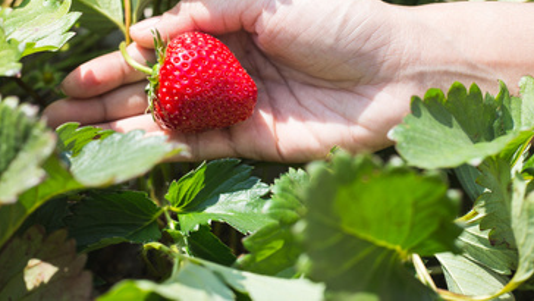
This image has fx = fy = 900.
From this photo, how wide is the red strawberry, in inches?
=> 1.8
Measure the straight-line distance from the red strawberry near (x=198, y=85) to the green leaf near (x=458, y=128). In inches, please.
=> 4.8
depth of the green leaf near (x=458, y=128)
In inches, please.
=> 14.6
